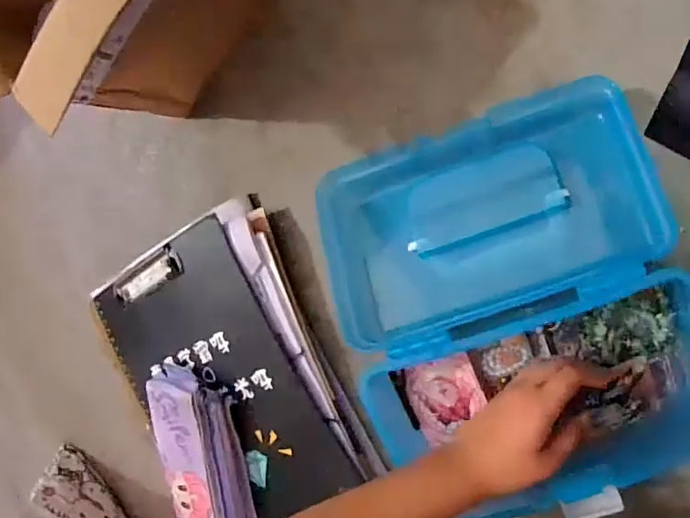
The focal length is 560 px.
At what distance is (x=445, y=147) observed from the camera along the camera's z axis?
1.460 ft

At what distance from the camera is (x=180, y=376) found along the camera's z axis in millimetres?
521

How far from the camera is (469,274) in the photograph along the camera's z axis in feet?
1.429

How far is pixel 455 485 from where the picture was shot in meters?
0.355

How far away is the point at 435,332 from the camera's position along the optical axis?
0.399 meters

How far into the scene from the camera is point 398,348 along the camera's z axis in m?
0.411

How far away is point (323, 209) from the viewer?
455mm

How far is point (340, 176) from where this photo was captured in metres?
0.463

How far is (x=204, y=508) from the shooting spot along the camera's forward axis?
21.06 inches

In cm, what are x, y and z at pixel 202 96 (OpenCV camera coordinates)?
(-15.4, -15.5, 54.9)
